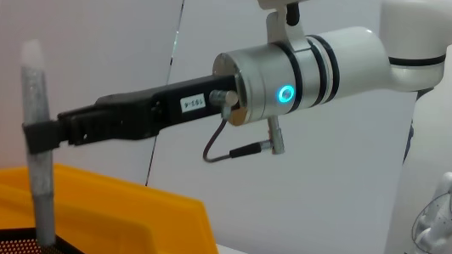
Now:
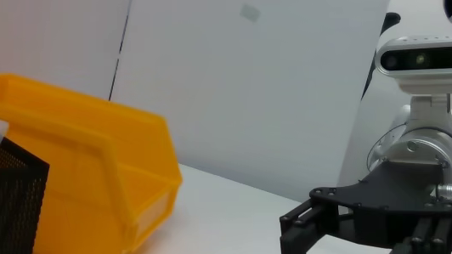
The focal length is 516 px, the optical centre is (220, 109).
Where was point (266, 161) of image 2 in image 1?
[306, 241]
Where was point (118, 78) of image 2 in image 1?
[155, 161]
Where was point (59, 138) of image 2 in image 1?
[102, 229]
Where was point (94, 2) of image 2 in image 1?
[132, 90]
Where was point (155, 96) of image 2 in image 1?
[192, 177]
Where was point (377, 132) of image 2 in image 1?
[420, 203]
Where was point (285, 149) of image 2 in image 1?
[325, 228]
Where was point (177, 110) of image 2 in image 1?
[213, 190]
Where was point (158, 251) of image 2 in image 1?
out of view
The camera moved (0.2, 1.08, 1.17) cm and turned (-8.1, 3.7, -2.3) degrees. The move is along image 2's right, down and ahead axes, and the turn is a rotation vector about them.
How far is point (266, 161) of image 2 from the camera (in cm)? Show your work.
In image 1: (306, 241)
Lens distortion: small
With the camera's turn undone = (306, 241) rotated by (8.1, -3.7, 2.3) degrees = (267, 167)
Parallax in y = 167 − 161 = 6 px, too small to triangulate
Depth by eye ≈ 84.9 cm
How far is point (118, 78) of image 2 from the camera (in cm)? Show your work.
In image 1: (155, 161)
Lens distortion: small
With the camera's turn undone = (155, 161) rotated by (8.1, -3.7, 2.3) degrees = (121, 85)
Parallax in y = 85 − 78 = 7 px, too small to triangulate
Depth by eye ≈ 86.8 cm
